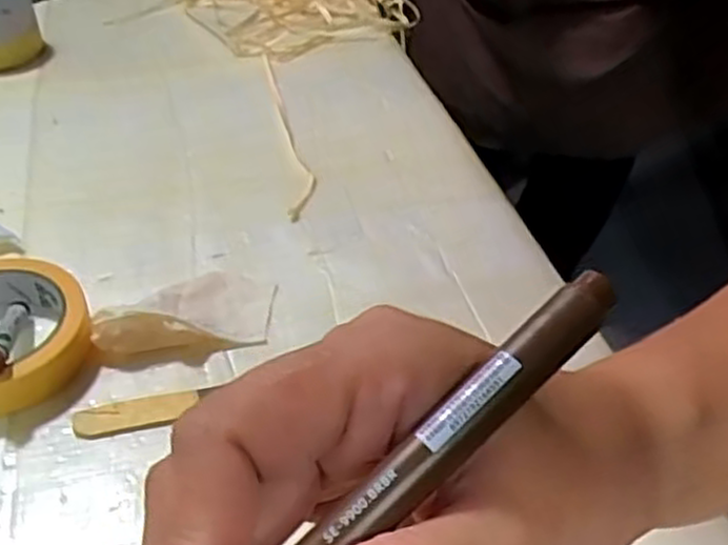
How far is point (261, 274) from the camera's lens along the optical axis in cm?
49.7

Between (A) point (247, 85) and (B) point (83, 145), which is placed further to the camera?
(A) point (247, 85)

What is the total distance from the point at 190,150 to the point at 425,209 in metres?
0.185

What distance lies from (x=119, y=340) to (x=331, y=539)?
1.081ft

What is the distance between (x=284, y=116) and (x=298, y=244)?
0.161 meters

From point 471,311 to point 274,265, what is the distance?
12.7 cm

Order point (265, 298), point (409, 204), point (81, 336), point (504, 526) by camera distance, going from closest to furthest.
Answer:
1. point (504, 526)
2. point (81, 336)
3. point (265, 298)
4. point (409, 204)

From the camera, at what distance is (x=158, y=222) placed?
537mm

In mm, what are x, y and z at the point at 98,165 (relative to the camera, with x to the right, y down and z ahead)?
(-195, -78, 578)

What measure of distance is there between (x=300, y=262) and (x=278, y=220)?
4.9 centimetres

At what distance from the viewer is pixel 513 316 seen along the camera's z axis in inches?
19.33

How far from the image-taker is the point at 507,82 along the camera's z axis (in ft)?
3.721

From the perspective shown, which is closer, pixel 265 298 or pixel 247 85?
pixel 265 298

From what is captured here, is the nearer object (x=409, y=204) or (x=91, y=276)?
(x=91, y=276)

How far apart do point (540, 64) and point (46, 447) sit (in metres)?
0.893

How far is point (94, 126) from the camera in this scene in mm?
621

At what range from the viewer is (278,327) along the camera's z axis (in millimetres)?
461

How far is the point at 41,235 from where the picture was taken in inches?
20.58

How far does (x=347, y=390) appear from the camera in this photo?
14.6 cm

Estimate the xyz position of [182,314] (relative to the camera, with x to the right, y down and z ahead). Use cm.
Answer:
(-10.4, 2.4, 45.3)

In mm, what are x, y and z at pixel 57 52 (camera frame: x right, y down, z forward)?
(-282, -203, 724)

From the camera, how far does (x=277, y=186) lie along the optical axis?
0.567 metres

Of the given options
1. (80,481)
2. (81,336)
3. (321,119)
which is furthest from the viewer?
(321,119)
